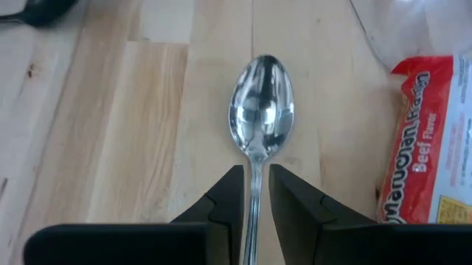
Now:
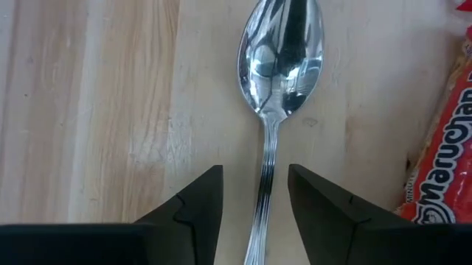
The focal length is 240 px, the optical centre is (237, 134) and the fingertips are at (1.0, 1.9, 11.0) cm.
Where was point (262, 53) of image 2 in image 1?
[246, 104]
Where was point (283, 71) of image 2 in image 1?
[263, 117]
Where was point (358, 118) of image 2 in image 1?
[329, 156]
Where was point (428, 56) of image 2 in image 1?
[378, 107]
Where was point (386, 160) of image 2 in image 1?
[357, 189]
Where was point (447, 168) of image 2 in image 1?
[399, 189]
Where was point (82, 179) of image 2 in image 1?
[98, 212]
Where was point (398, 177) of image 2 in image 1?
[370, 204]
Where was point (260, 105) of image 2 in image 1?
[246, 144]
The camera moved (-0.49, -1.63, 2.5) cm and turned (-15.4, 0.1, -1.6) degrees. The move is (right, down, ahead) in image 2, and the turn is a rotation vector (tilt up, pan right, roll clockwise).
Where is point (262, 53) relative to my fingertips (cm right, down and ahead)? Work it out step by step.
Same point in image 1: (246, 104)
Lens distortion: small, but there's too little parallax to triangulate reliably
Depth by eye ≈ 10.2 cm
Right of the camera = (x - centre x) × depth / focal length = (262 - 237) × 10.2 / 240 = 1.1 cm
Down from the camera = (y - centre y) × depth / focal length = (53 - 134) × 10.2 / 240 = -3.4 cm
From the fingertips = (right, down, depth) - fingertips = (1.1, -3.4, 10.2) - (1.0, 1.9, 11.0) = (0.1, -5.3, -0.8) cm
Would the fingertips close on that exact spot? no
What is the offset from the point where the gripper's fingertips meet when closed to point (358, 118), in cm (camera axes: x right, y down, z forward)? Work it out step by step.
Same point in image 1: (329, 156)
Lens distortion: small
Without the rotation = (329, 156) rotated by (15.4, -0.1, 1.6) degrees = (330, 94)
Disparity in x = 330 - 358 = -28 px
Pixels from centre = 330 - 237 = 93 px
Depth = (focal length × move right - pixels from centre × move ahead) / disparity = (240 × (-0.49) - 93 × 2.5) / (-28) = (-117.6 - 232.5) / (-28) = -350.1 / (-28) = 12.5 cm
Right of the camera = (x - centre x) × depth / focal length = (358 - 237) × 12.5 / 240 = 6.3 cm
Down from the camera = (y - centre y) × depth / focal length = (118 - 134) × 12.5 / 240 = -0.8 cm
From the fingertips = (right, down, depth) - fingertips = (6.3, -0.8, 12.5) - (1.0, 1.9, 11.0) = (5.3, -2.7, 1.5) cm
Would the fingertips close on that exact spot? no
